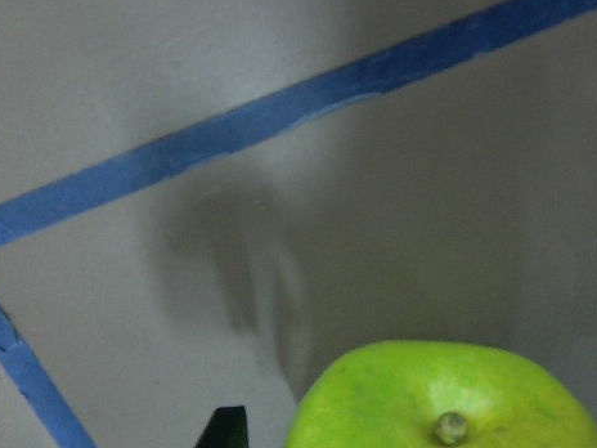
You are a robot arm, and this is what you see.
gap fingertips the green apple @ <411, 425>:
3 cm
